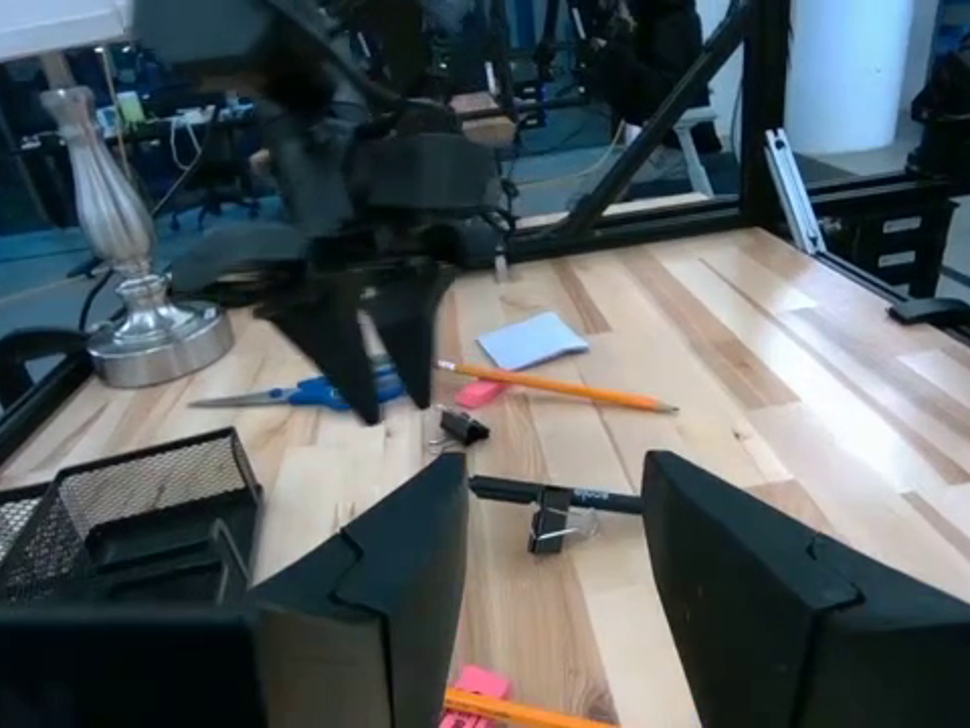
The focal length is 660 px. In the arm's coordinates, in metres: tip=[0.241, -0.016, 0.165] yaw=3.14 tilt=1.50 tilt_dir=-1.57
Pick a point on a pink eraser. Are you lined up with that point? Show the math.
Pink eraser: pixel (479, 680)
Where the gripper would land if it went straight down: below the image
Offset right in the image ≈ -0.038 m
Offset up in the image ≈ 0.103 m
Image right, in the arm's axes = (cos(yaw), sin(yaw)) = (cos(3.14), sin(3.14)) = (-1.000, 0.002)
Image up, in the arm's axes = (-sin(yaw), cos(yaw)) = (-0.002, -1.000)
Move = offset right * image right + offset up * image up = -0.038 * (-1.000, 0.002) + 0.103 * (-0.002, -1.000) = (0.038, -0.103) m
Target = tip + move = (0.241, -0.016) + (0.038, -0.103) = (0.279, -0.119) m
Distance to move = sqrt(0.038^2 + (-0.103)^2) = 0.110 m
Lined up (within 0.02 m)? 0.110 >= 0.02, so no
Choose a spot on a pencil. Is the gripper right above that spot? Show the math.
Pencil: pixel (605, 395)
Where the gripper would land if it went straight down: below the image
Offset right in the image ≈ 0.046 m
Offset up in the image ≈ 0.323 m
Image right, in the arm's axes = (cos(yaw), sin(yaw)) = (cos(3.14), sin(3.14)) = (-1.000, 0.002)
Image up, in the arm's axes = (-sin(yaw), cos(yaw)) = (-0.002, -1.000)
Move = offset right * image right + offset up * image up = 0.046 * (-1.000, 0.002) + 0.323 * (-0.002, -1.000) = (-0.047, -0.323) m
Target = tip + move = (0.241, -0.016) + (-0.047, -0.323) = (0.194, -0.339) m
Distance to move = sqrt((-0.047)^2 + (-0.323)^2) = 0.326 m
Lined up (within 0.02 m)? 0.326 >= 0.02, so no
